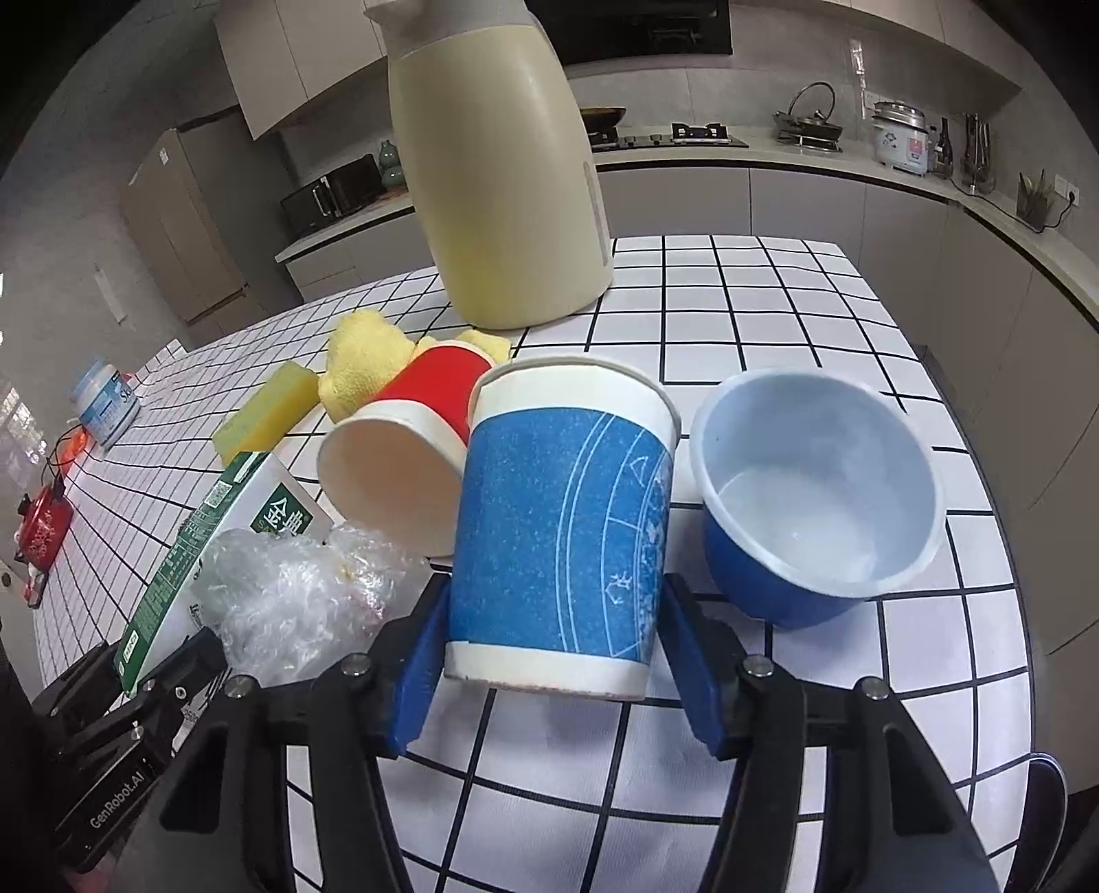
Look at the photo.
Operator: With depth measured from the camera, does `depth(the blue paper cup at (567, 488)) < depth(the cream thermos jug at (494, 147))` hold?
Robot: yes
Operator: Treating the image as a 2D array with row 0 at the bottom, is the blue paper cup at (567, 488) in a higher-numbered row than the cream thermos jug at (494, 147)?
Robot: no
